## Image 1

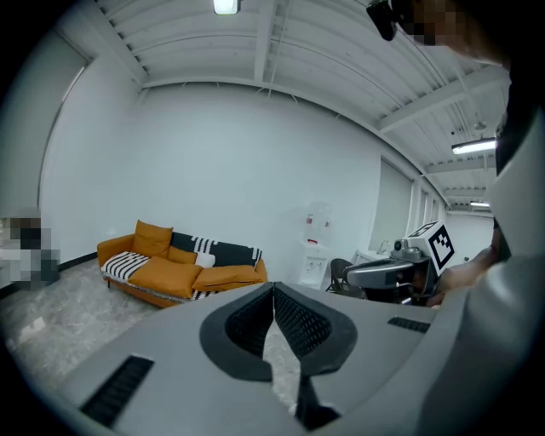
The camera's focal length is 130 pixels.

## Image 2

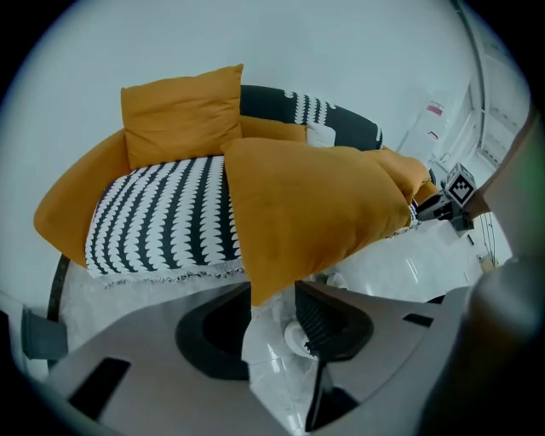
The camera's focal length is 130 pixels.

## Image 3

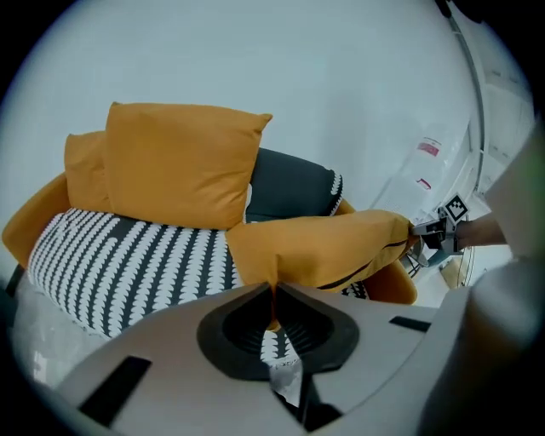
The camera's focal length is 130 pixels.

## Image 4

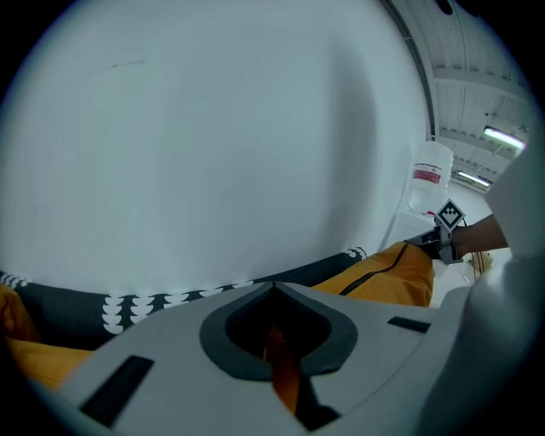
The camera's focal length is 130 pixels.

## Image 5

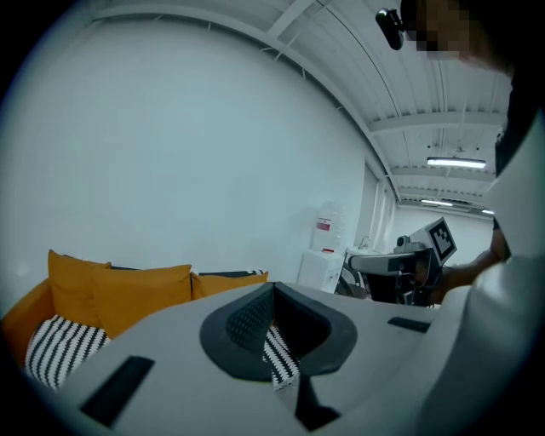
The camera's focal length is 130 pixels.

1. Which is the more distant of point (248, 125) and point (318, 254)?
point (318, 254)
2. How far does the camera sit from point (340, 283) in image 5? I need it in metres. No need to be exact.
1.2
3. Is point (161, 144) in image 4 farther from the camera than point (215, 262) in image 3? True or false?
false
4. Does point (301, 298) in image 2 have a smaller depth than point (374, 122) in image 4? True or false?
true
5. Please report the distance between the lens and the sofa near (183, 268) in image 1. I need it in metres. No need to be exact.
0.9
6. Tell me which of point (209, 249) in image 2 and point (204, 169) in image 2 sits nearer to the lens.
point (209, 249) in image 2
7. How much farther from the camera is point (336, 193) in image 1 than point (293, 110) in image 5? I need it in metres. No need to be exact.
0.6
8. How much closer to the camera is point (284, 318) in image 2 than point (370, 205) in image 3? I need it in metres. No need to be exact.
0.4
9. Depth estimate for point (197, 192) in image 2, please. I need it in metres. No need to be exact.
0.3
